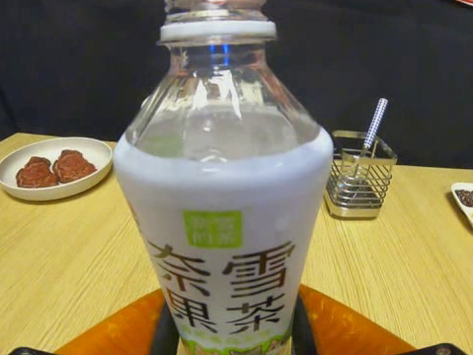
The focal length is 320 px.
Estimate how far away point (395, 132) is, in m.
0.57
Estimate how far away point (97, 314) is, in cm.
23.9
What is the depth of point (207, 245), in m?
0.08
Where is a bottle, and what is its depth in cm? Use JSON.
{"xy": [224, 148], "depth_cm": 7.1}
